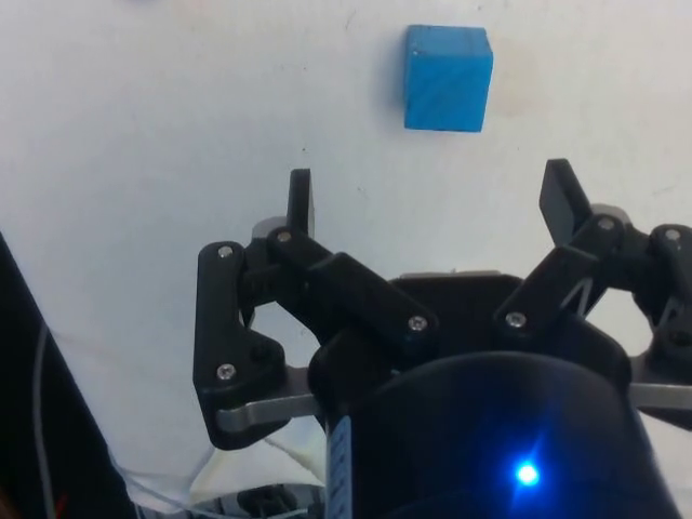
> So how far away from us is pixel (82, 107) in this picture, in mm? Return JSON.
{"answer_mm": 474}
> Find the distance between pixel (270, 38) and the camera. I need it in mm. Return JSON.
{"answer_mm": 434}
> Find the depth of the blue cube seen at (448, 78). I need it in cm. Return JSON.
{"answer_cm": 38.9}
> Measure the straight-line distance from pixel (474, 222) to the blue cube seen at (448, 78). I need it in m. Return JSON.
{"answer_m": 0.154}
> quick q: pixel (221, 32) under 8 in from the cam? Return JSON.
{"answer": false}
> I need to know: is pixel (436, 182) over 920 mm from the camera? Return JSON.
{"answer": false}
